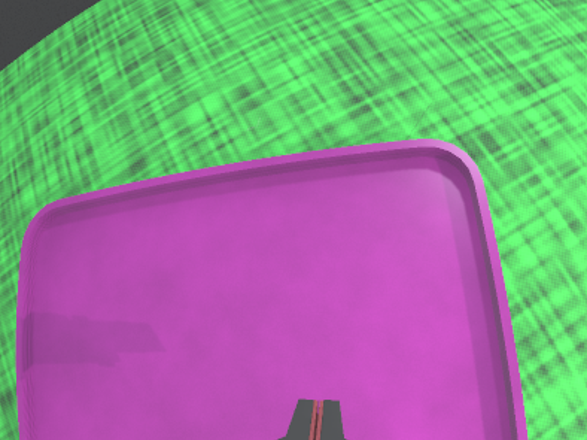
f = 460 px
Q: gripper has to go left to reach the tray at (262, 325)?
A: yes
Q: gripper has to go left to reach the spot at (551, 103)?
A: no
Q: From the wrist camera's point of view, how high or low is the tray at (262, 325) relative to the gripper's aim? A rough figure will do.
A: up by 2 millimetres
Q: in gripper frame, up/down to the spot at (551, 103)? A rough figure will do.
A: up by 117 millimetres
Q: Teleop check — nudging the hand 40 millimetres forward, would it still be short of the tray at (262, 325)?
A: yes
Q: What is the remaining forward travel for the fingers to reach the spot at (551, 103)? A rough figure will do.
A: 137 millimetres
